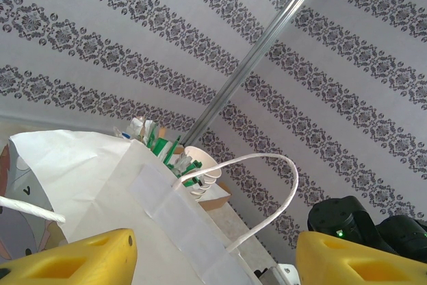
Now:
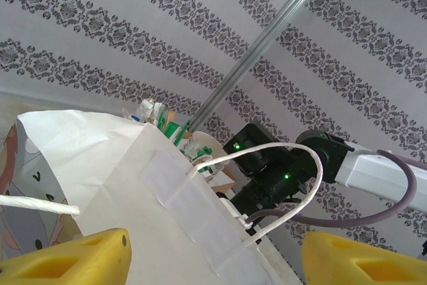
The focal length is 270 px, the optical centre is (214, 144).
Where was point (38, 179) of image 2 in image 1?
[28, 193]
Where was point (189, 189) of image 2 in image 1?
[175, 200]
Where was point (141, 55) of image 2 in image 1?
[135, 75]
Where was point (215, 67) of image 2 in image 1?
[208, 84]
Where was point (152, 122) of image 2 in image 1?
[141, 138]
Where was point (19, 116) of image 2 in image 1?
[11, 137]
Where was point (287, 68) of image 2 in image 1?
[276, 81]
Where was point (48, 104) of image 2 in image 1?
[45, 125]
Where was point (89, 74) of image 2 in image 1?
[85, 95]
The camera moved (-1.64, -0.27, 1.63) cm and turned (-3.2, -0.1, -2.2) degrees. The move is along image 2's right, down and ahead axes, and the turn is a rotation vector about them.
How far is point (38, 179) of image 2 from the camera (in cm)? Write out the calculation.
Match in image 1: (28, 193)
Lens distortion: small
With the camera's turn undone = (28, 193) rotated by (3.2, 0.1, 2.2) degrees = (29, 170)
Parallax in x = 29 - 38 = -9 px, too small to triangulate
Depth by eye: about 13.9 cm
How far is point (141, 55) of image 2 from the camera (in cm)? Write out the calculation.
Match in image 1: (135, 75)
Lens distortion: small
With the camera's turn undone = (135, 75) rotated by (3.2, 0.1, 2.2) degrees = (137, 56)
Parallax in x = 137 - 141 = -4 px, too small to triangulate
Depth by eye: about 70.1 cm
